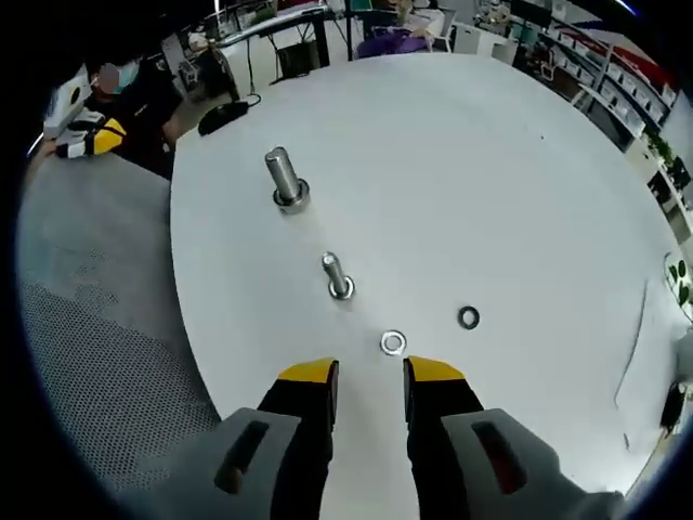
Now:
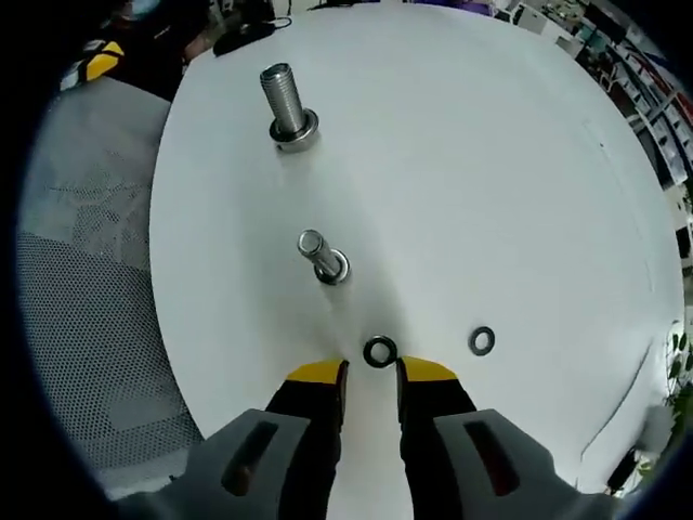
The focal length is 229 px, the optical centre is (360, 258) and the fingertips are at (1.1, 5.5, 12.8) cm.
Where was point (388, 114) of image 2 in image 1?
[361, 167]
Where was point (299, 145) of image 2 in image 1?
[298, 207]
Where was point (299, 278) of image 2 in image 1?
[315, 301]
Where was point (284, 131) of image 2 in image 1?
[284, 198]
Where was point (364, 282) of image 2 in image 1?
[368, 295]
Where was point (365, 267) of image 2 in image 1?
[366, 285]
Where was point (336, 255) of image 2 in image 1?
[341, 278]
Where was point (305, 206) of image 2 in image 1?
[310, 250]
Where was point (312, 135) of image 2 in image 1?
[306, 198]
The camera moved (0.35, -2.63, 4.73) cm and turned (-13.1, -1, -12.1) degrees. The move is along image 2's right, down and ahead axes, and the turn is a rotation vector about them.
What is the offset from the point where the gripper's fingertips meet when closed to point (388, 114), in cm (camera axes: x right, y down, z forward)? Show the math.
Match in image 1: (361, 167)
Lens distortion: too large to triangulate
Estimated depth ≈ 16.4 cm
Right of the camera ≈ 2.3 cm
Down from the camera ≈ -12.2 cm
From the fingertips = (right, down, depth) - fingertips = (2.3, -12.2, 16.4) - (1.1, 5.5, 12.8) = (1.2, -17.7, 3.6) cm
If I closed now, would that point be between the fingertips? no
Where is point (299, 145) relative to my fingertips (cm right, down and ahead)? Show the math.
Match in image 1: (298, 207)
Lens distortion: too large to triangulate
Estimated depth ≈ 14.4 cm
Right of the camera ≈ -4.3 cm
Down from the camera ≈ -8.0 cm
From the fingertips = (right, down, depth) - fingertips = (-4.3, -8.0, 14.4) - (1.1, 5.5, 12.8) = (-5.4, -13.5, 1.6) cm
If I closed now, would that point be between the fingertips? no
